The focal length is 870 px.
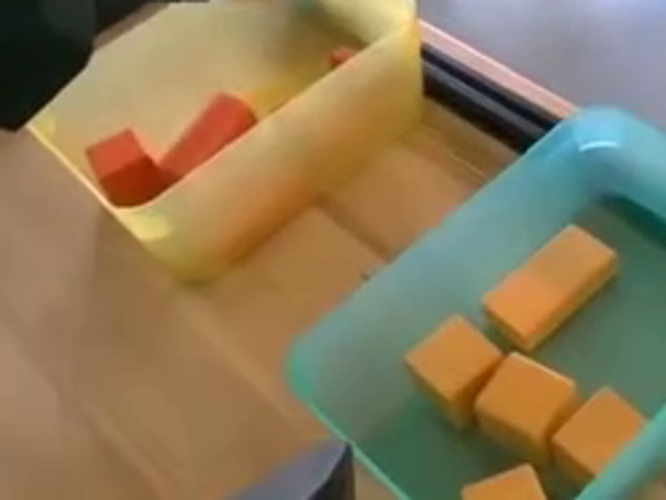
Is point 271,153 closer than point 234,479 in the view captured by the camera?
No

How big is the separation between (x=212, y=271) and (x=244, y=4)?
17.3 cm

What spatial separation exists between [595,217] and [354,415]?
0.15 meters

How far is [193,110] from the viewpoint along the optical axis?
0.55m

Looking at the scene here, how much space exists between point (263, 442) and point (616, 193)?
0.20 m

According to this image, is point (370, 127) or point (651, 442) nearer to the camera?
point (651, 442)

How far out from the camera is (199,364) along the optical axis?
17.25 inches

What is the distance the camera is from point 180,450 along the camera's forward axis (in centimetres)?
40.8

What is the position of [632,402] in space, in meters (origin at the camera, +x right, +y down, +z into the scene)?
(0.127, 0.064, 0.351)

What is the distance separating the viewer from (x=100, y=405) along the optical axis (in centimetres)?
43.8

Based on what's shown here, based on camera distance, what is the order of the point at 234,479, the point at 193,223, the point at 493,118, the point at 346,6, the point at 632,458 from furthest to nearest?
the point at 346,6 > the point at 493,118 > the point at 193,223 > the point at 234,479 > the point at 632,458

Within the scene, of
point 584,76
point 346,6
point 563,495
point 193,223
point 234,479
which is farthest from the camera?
point 584,76

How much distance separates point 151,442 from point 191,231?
4.00 inches

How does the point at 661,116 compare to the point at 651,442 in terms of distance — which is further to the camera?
the point at 661,116

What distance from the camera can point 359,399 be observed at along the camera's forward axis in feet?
1.28

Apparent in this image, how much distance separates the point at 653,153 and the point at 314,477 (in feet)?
1.04

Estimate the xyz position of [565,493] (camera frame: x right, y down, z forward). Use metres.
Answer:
(0.093, 0.098, 0.333)

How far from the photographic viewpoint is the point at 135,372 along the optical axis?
446 mm

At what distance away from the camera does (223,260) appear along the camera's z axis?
0.47 meters

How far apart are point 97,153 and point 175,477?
196mm

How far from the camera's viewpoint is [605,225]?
414 millimetres

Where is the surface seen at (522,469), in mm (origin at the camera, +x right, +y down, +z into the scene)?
(72, 83, 317)

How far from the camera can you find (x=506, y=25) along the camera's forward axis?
1.95 m
